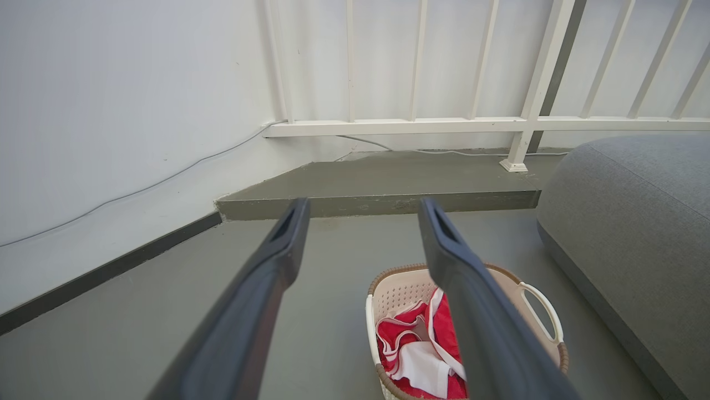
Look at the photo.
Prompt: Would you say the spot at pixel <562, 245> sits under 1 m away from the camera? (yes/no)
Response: Yes.

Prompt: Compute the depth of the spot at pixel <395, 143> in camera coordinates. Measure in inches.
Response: It's 42.4 in away.

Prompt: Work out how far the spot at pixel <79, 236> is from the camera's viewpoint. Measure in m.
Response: I'd estimate 0.600 m.

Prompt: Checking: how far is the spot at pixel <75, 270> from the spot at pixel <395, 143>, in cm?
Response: I'd say 102.8 cm.

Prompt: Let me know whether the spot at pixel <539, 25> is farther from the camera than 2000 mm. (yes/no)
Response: No.

